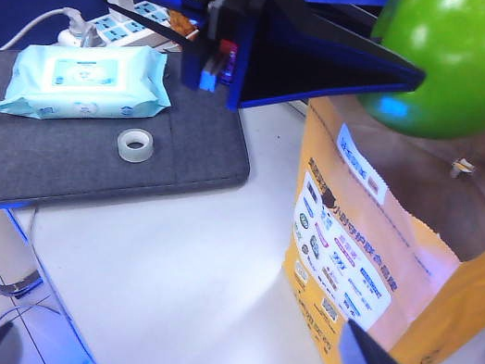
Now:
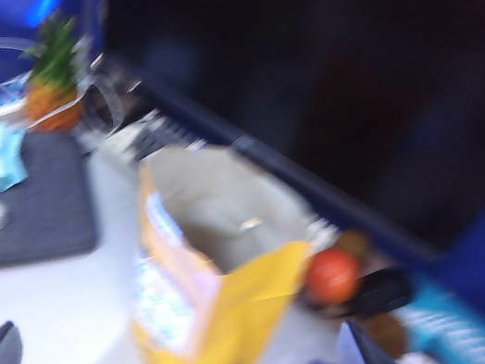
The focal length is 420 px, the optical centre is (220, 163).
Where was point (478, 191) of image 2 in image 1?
out of view
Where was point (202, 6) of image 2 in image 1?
out of view
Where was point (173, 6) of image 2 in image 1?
out of view
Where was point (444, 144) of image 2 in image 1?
out of view
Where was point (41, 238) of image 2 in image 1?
[190, 168]
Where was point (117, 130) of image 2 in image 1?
hidden
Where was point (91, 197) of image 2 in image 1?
[240, 125]
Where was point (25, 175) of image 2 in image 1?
[173, 99]
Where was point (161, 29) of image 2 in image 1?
out of view
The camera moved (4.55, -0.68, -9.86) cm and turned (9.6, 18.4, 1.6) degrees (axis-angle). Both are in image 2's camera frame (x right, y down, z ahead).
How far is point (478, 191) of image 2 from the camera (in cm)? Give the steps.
Match in image 1: out of view, so can't triangulate
Depth by eye ≈ 47.4 cm
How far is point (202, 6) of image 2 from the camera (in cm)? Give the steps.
Match in image 1: out of view, so can't triangulate
Depth by eye ≈ 58.2 cm
